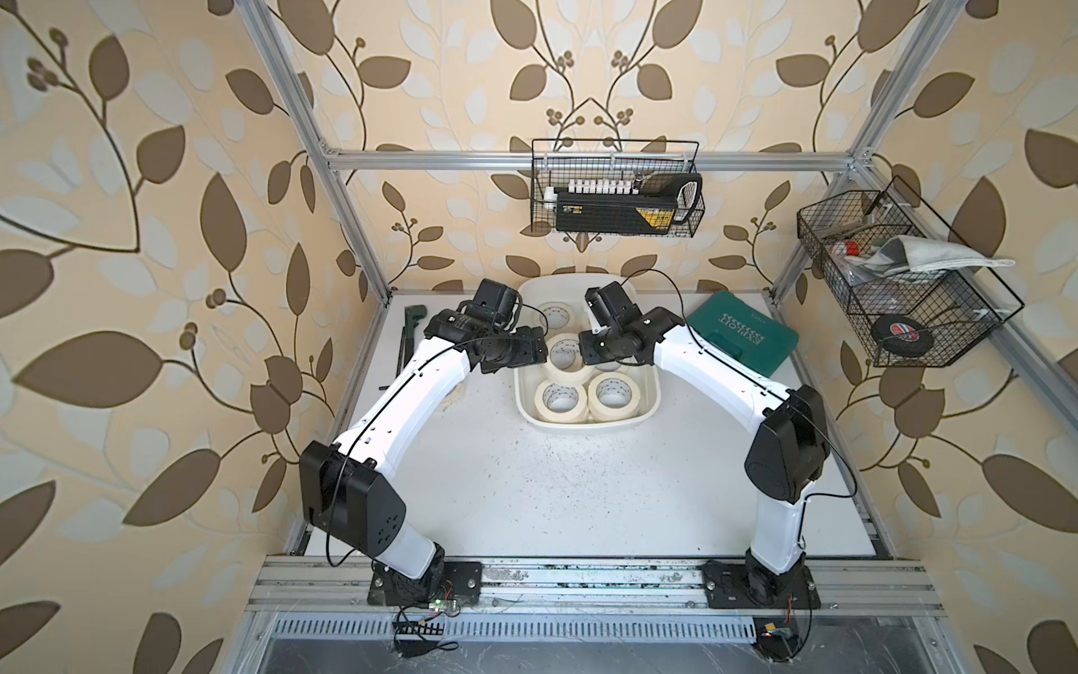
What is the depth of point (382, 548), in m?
0.463
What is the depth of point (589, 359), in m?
0.784
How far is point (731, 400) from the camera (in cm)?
53.7
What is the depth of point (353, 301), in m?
1.122
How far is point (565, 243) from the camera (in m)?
1.134
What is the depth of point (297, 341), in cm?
87.2
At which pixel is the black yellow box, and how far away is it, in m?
(656, 206), 0.847 m
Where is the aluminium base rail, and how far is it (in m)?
(307, 581), 0.769 m
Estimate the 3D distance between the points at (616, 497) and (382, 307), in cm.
88.0
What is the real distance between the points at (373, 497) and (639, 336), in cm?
40.6
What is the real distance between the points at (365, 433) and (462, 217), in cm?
76.0
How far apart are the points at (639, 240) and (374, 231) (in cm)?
71.7
